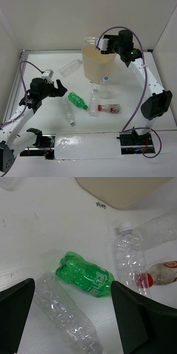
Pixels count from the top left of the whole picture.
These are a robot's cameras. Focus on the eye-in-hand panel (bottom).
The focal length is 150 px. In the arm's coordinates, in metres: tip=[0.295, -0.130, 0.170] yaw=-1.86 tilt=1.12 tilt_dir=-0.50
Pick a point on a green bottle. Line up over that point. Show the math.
Green bottle: pixel (87, 274)
Where the gripper would land: (44, 288)
Offset right in the picture ≈ 0.070 m
Offset up in the picture ≈ 0.026 m
Picture right, in the arm's axes = (cos(yaw), sin(yaw)) = (cos(-1.86), sin(-1.86)) = (-0.285, -0.958)
Picture up, in the arm's axes = (-sin(yaw), cos(yaw)) = (0.958, -0.285)
Move = offset right × picture right + offset up × picture up = 0.070 × (-0.285, -0.958) + 0.026 × (0.958, -0.285) = (0.005, -0.074) m
Goal = tip + move = (0.295, -0.130) + (0.005, -0.074) = (0.300, -0.204) m
Distance to move = √(0.005² + (-0.074)²) = 0.074 m
Lined up to begin with (within 0.02 m)? 0.074 ≥ 0.02, so no
